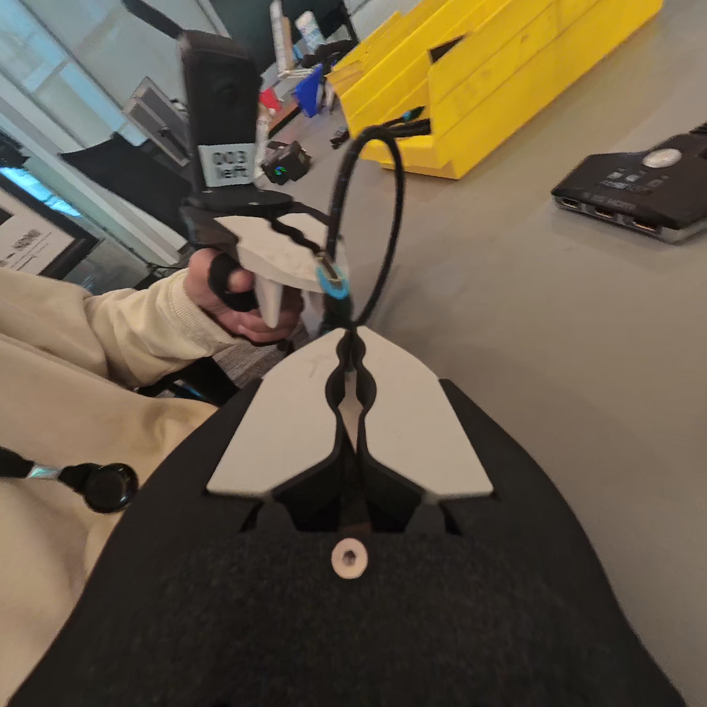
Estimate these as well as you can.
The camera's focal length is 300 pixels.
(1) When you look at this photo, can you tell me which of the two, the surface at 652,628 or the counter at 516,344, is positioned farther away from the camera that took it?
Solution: the counter at 516,344
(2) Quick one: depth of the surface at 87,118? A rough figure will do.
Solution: about 3625 millimetres
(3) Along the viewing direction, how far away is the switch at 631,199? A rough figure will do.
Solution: about 176 millimetres
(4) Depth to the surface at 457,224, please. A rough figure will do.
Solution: about 282 millimetres
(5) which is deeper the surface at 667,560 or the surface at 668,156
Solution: the surface at 668,156
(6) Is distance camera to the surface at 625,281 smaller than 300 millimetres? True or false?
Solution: true
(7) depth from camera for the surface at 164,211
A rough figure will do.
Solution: about 1031 millimetres
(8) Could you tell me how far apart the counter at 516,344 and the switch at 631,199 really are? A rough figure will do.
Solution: about 108 millimetres
